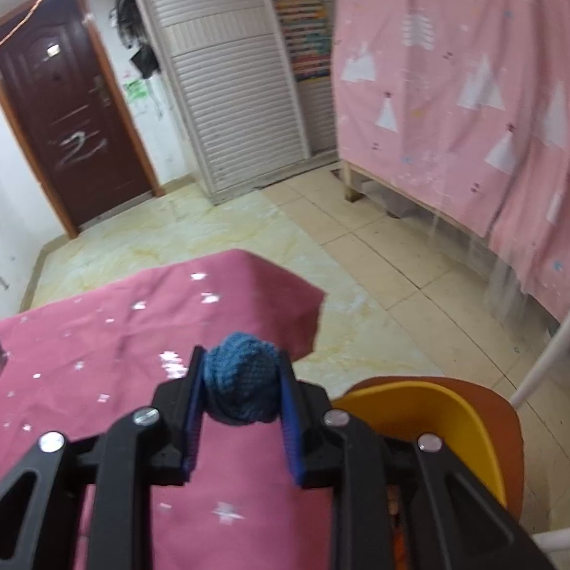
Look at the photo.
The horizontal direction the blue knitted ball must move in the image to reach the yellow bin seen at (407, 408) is right.
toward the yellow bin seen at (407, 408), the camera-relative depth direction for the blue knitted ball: farther
